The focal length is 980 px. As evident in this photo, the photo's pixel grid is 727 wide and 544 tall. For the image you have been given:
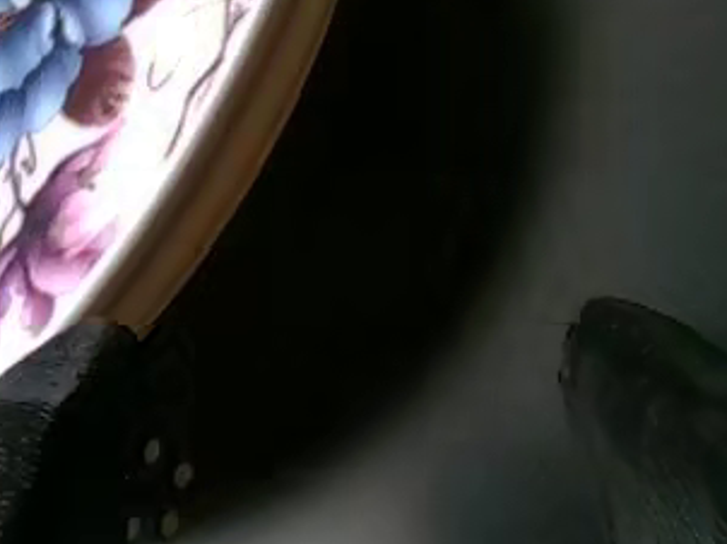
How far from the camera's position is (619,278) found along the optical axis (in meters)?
0.117

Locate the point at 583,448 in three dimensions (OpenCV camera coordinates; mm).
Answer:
(25, 20, 113)

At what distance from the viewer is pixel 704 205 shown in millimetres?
115

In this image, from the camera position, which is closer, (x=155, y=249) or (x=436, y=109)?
(x=155, y=249)

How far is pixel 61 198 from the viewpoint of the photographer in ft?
0.525

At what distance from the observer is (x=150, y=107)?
156 millimetres

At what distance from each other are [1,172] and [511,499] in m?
0.109

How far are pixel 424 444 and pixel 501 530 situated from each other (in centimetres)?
1.5

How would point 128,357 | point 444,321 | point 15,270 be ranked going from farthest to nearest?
point 15,270 → point 444,321 → point 128,357

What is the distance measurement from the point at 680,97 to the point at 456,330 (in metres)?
0.039

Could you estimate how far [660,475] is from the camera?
0.287 feet

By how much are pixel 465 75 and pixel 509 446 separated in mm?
52

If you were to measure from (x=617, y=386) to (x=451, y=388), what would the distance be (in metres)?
0.029

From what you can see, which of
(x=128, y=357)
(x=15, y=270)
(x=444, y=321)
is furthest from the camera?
(x=15, y=270)

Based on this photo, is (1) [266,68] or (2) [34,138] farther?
(2) [34,138]

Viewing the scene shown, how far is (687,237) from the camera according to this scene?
0.114m

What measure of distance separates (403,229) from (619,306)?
0.113 feet

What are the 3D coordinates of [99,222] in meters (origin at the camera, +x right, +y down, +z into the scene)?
(-0.042, -0.008, 0.152)

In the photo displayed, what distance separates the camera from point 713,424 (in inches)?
3.07

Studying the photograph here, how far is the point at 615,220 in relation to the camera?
0.391 feet

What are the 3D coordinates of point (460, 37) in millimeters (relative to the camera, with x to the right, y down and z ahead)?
(14, -33, 141)

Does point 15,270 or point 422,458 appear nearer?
point 422,458

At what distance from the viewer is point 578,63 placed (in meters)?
0.129
